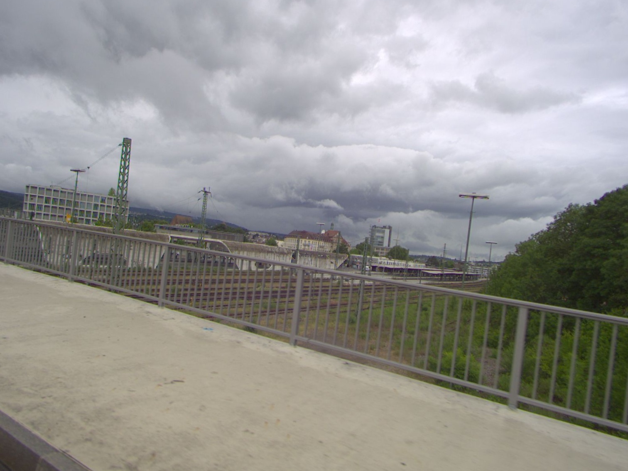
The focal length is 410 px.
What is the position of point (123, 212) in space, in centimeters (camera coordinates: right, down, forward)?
(-1247, -147, 2641)

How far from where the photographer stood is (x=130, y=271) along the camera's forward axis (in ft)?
22.3

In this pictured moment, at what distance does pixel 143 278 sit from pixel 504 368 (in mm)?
35525

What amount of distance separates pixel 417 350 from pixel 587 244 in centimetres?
2076

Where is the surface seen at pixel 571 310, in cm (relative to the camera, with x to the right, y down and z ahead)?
(2964, 831, 4813)

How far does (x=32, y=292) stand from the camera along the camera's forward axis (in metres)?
6.93

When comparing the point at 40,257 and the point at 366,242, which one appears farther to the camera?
the point at 366,242

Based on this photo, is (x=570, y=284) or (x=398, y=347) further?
(x=570, y=284)

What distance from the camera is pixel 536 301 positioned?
51.1 m

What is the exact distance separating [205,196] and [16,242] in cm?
6481

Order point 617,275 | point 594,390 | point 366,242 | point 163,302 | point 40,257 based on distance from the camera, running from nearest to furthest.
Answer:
1. point 163,302
2. point 40,257
3. point 594,390
4. point 617,275
5. point 366,242

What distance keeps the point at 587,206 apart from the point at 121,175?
56.5 metres

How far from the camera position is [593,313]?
44.0m

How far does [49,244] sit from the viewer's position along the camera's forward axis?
788 centimetres

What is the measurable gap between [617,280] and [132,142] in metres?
44.8

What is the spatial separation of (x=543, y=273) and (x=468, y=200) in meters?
33.6

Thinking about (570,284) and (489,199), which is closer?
(489,199)

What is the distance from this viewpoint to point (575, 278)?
148 feet

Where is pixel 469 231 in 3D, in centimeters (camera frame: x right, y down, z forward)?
(889, -19, 2374)

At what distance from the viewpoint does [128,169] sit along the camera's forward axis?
2643 centimetres

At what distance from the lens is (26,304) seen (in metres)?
6.05

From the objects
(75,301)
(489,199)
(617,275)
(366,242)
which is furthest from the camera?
(366,242)

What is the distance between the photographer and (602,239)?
143ft
